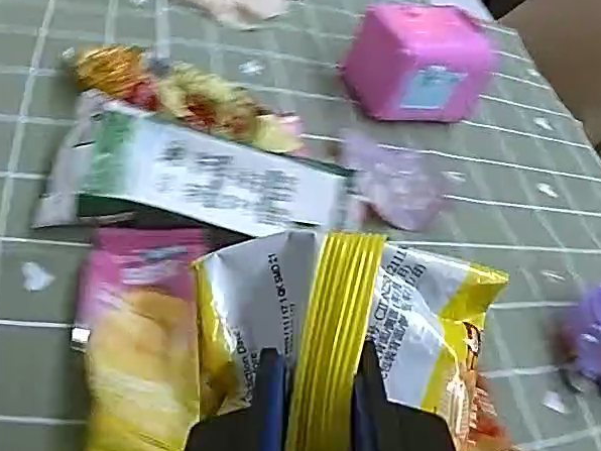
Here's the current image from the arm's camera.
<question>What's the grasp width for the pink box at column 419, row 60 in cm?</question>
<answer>11.8</answer>
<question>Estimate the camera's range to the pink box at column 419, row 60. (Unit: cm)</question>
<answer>42.8</answer>
